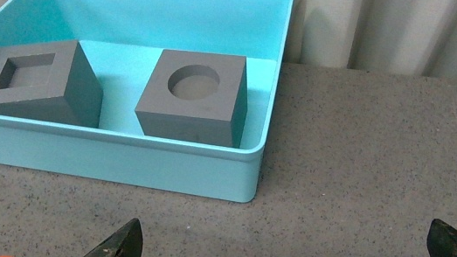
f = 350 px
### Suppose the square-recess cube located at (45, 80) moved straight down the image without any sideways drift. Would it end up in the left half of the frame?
Yes

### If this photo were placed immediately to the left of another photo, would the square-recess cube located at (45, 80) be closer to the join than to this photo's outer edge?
No

